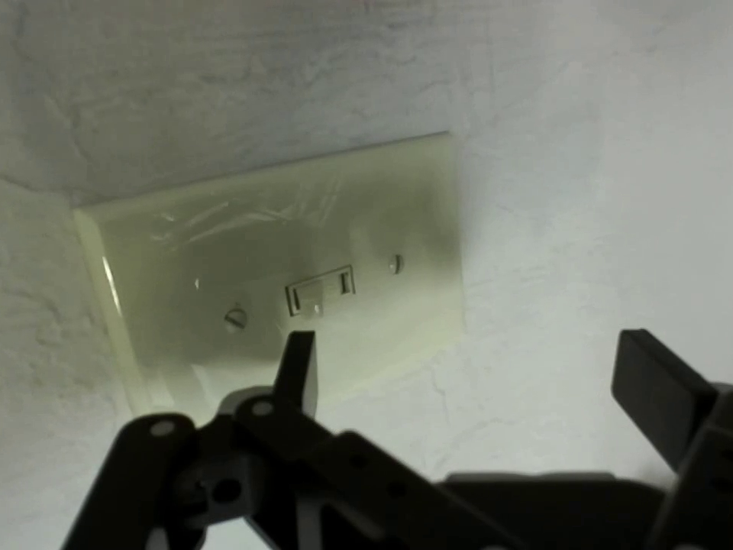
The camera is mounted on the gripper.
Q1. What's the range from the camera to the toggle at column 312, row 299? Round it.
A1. Approx. 18 centimeters

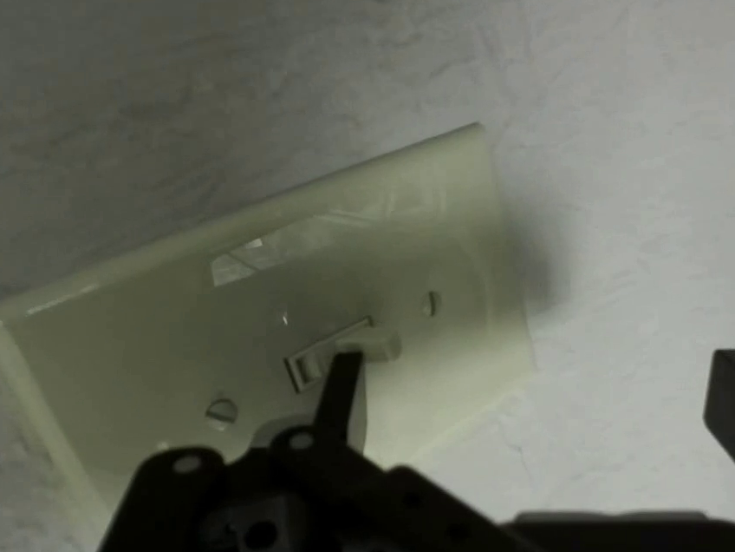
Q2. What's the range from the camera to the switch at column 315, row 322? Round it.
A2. Approx. 16 centimeters

